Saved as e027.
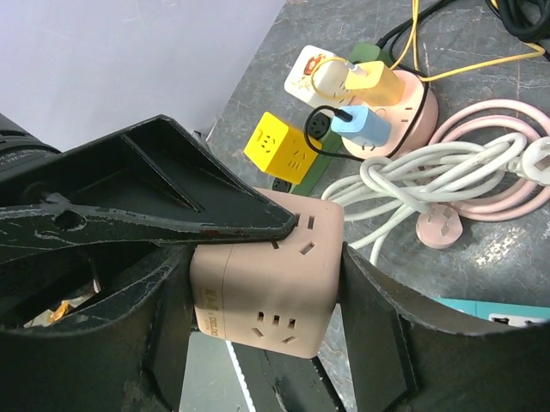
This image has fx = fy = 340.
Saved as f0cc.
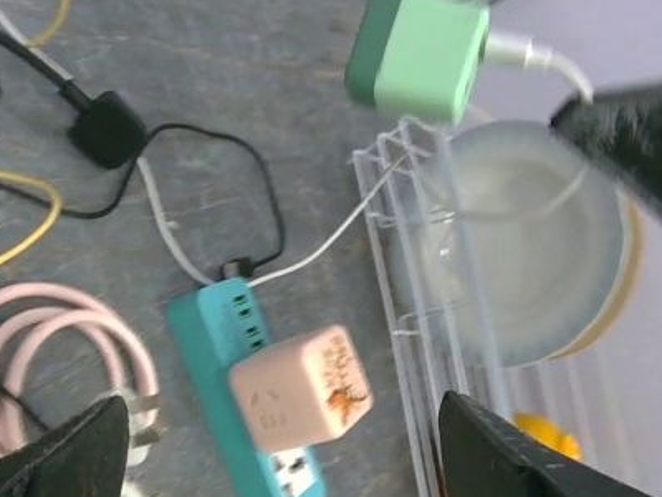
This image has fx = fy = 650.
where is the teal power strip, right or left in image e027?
Right
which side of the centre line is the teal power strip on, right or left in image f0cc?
Left
